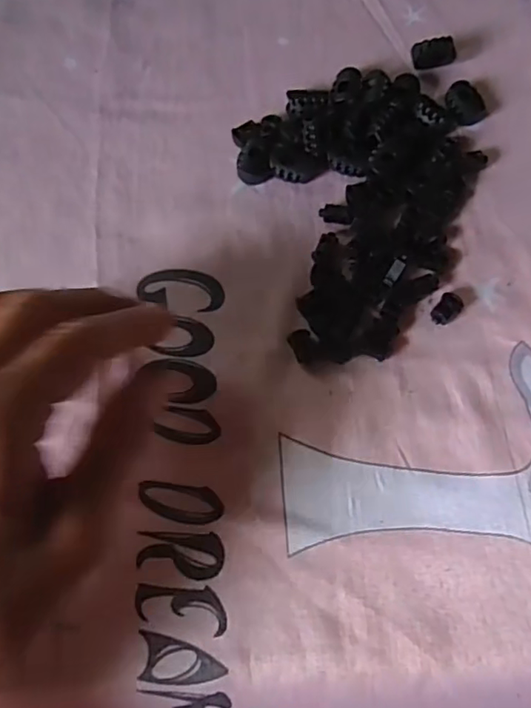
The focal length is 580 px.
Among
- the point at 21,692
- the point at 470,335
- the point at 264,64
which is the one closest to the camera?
the point at 21,692

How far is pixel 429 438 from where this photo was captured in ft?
0.830

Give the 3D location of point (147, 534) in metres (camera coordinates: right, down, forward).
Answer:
(-0.049, 0.074, 0.241)

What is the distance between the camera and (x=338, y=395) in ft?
0.842

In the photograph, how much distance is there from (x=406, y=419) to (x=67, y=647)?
16.6cm

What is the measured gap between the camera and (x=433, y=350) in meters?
0.263

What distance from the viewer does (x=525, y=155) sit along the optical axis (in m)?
0.292

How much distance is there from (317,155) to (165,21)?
0.125m

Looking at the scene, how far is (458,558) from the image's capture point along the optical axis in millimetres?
239

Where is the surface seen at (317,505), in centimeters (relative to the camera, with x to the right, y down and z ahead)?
(2.2, 6.3, 24.5)

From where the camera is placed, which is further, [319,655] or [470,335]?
[470,335]

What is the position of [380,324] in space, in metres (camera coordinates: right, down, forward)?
(0.052, -0.014, 0.260)

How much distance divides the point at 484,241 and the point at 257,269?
11.1 centimetres

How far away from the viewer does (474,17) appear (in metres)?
0.313

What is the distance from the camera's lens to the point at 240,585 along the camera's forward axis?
23.6 cm

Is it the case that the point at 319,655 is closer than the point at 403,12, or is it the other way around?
the point at 319,655

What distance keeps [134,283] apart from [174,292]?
0.77 inches

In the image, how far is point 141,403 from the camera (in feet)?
0.686

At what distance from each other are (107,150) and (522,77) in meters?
0.223

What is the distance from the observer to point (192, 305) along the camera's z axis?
26.9 cm

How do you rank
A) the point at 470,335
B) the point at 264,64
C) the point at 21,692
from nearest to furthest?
the point at 21,692
the point at 470,335
the point at 264,64

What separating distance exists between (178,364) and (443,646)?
0.156m
